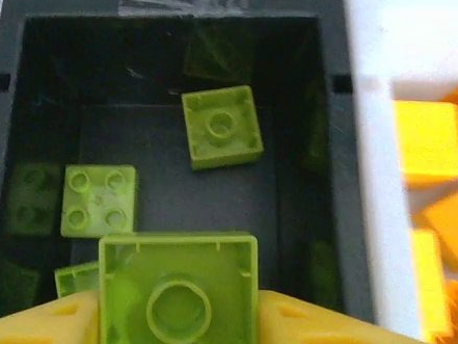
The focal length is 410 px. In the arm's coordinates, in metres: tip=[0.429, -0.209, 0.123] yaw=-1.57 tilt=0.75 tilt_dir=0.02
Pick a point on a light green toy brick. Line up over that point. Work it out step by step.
Light green toy brick: at (177, 295)
Spot straight below the gripper: (178, 314)
Error right in the image: about 0.000 m
Error up in the image: about 0.004 m
Image right, in the arm's axes = (cos(yaw), sin(yaw)) = (cos(-1.57), sin(-1.57)) = (0.001, -1.000)
Image up, in the arm's axes = (-sin(yaw), cos(yaw)) = (1.000, 0.001)
Move = error right * image right + error up * image up = 0.000 * (0.001, -1.000) + 0.004 * (1.000, 0.001) = (0.004, 0.000) m
Goal = tip + move = (0.429, -0.209) + (0.004, 0.000) = (0.433, -0.209) m
Length of the move = sqrt(0.004^2 + 0.000^2) = 0.004 m
Lined up before the move (within 0.02 m)? 0.004 < 0.02, so yes
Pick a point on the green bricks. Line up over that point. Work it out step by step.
Green bricks: at (219, 125)
Spot straight below the gripper: (178, 314)
Error right in the image: about 0.018 m
Error up in the image: about 0.077 m
Image right, in the arm's axes = (cos(yaw), sin(yaw)) = (cos(-1.57), sin(-1.57)) = (0.001, -1.000)
Image up, in the arm's axes = (-sin(yaw), cos(yaw)) = (1.000, 0.001)
Move = error right * image right + error up * image up = 0.018 * (0.001, -1.000) + 0.077 * (1.000, 0.001) = (0.077, -0.018) m
Goal = tip + move = (0.429, -0.209) + (0.077, -0.018) = (0.506, -0.227) m
Length of the move = sqrt(0.077^2 + (-0.018)^2) = 0.079 m
Lined up before the move (within 0.02 m)? 0.079 >= 0.02, so no
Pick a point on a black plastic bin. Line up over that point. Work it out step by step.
Black plastic bin: at (11, 169)
Spot straight below the gripper: (178, 314)
Error right in the image: about -0.055 m
Error up in the image: about 0.043 m
Image right, in the arm's axes = (cos(yaw), sin(yaw)) = (cos(-1.57), sin(-1.57)) = (0.001, -1.000)
Image up, in the arm's axes = (-sin(yaw), cos(yaw)) = (1.000, 0.001)
Move = error right * image right + error up * image up = -0.055 * (0.001, -1.000) + 0.043 * (1.000, 0.001) = (0.043, 0.055) m
Goal = tip + move = (0.429, -0.209) + (0.043, 0.055) = (0.472, -0.154) m
Length of the move = sqrt(0.043^2 + 0.055^2) = 0.070 m
Lined up before the move (within 0.02 m)? 0.070 >= 0.02, so no
